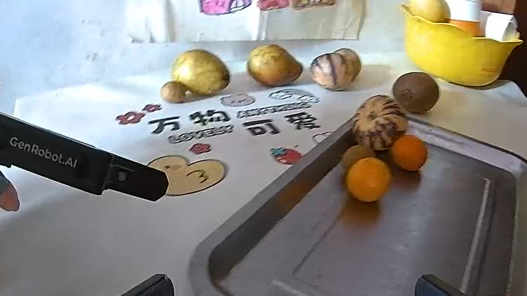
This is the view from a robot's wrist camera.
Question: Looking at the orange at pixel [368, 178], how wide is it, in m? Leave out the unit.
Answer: 0.034

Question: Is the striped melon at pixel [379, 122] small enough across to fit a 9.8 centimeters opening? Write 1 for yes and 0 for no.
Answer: 1

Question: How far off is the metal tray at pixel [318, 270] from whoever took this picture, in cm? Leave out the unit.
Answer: 22.8

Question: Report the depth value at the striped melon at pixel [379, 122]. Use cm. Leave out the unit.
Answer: 32.3

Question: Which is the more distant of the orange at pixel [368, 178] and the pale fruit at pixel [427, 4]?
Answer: pale fruit

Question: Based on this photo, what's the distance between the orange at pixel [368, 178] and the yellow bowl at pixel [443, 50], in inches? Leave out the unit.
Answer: 12.9

